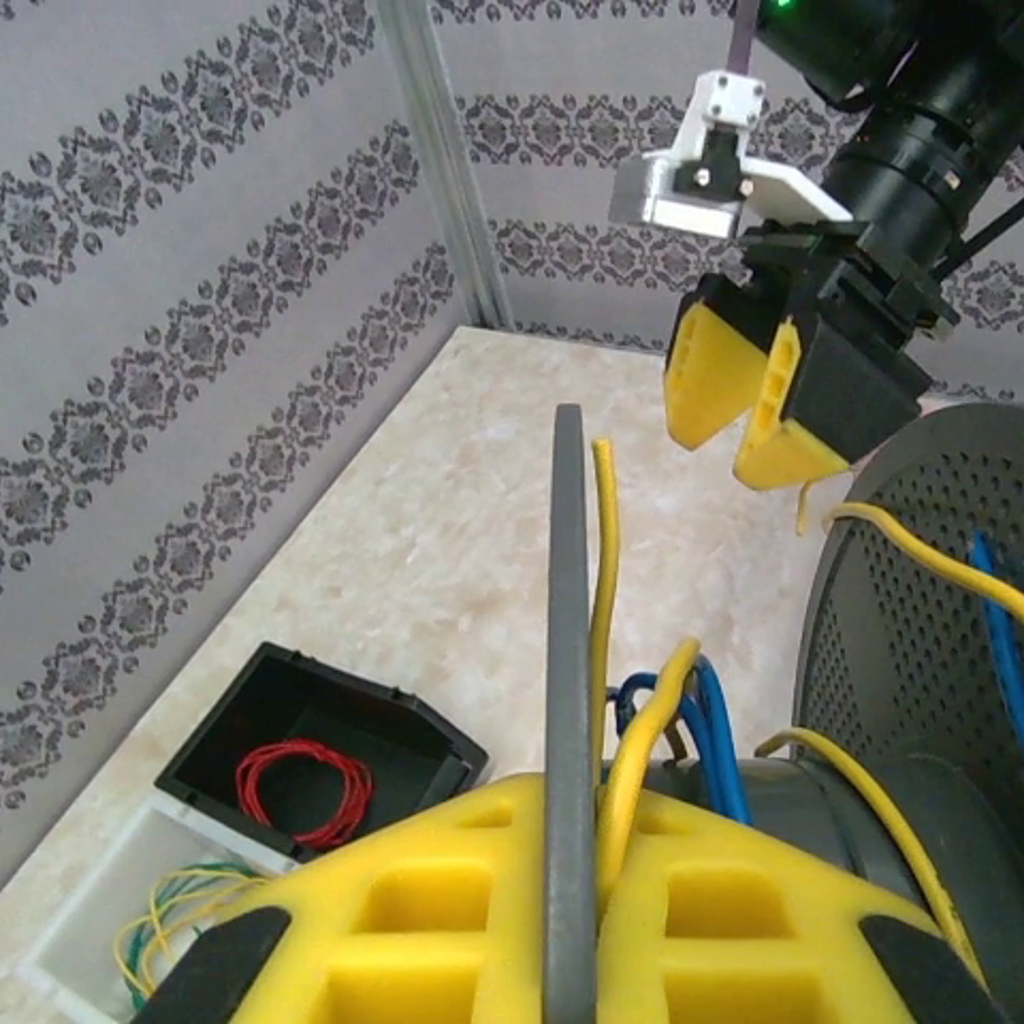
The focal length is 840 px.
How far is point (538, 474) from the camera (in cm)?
78.7
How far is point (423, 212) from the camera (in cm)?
87.4
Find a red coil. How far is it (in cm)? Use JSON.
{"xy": [357, 779], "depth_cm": 59.8}
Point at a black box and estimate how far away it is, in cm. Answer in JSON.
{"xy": [286, 694], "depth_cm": 63.0}
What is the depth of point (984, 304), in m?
0.740
